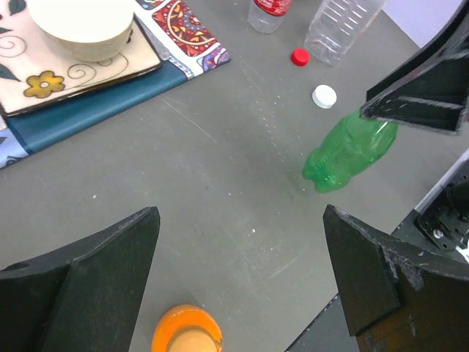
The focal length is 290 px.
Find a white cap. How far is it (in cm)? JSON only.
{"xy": [325, 97], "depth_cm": 48.3}
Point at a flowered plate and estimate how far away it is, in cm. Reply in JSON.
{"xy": [41, 76], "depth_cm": 37.2}
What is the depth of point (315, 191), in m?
0.424
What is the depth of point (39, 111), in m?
0.358
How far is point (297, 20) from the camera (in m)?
0.549
